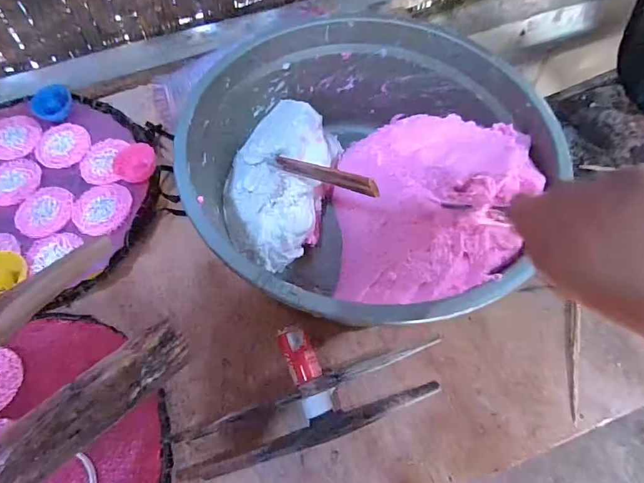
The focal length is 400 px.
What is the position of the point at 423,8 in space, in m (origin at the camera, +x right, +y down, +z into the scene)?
(0.250, -0.590, 1.068)

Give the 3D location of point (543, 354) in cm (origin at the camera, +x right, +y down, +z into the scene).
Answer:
(26.9, 14.0, 52.3)

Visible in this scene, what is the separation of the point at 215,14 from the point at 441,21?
21.65 inches

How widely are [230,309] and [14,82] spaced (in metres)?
0.683

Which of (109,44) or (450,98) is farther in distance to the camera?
(109,44)

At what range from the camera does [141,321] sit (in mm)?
507

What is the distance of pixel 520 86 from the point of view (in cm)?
49.6

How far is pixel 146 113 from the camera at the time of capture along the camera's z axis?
26.28 inches

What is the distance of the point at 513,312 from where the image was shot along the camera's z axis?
0.545 metres

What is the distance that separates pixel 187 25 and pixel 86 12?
0.191m

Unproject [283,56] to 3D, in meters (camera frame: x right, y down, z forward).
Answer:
(-0.055, -0.250, 0.550)

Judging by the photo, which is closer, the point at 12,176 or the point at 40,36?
the point at 12,176

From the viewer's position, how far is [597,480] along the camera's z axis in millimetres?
1282

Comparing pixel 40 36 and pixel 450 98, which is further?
pixel 40 36

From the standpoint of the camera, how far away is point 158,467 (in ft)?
1.342

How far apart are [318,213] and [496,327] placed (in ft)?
0.912

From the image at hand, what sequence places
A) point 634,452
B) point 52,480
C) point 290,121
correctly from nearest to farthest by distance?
point 52,480
point 290,121
point 634,452

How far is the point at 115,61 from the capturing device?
80.1cm

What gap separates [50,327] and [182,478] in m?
0.257

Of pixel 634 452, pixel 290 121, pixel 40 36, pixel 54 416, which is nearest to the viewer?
pixel 54 416

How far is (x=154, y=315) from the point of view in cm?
51.2

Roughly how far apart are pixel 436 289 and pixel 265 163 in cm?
27.0

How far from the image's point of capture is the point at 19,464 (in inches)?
5.59
